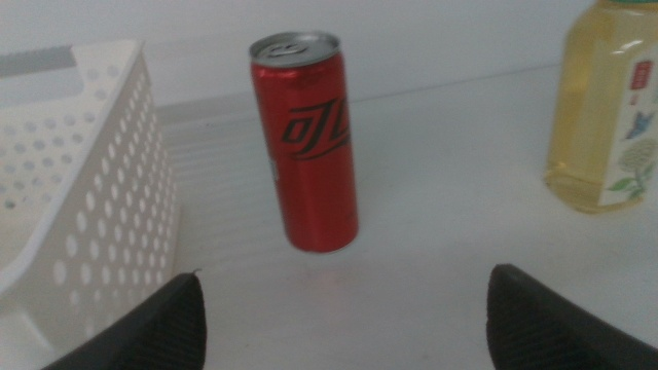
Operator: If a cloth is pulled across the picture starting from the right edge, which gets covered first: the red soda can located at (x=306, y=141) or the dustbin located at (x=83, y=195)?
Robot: the red soda can
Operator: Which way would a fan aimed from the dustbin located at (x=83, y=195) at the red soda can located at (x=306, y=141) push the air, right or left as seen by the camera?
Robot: right
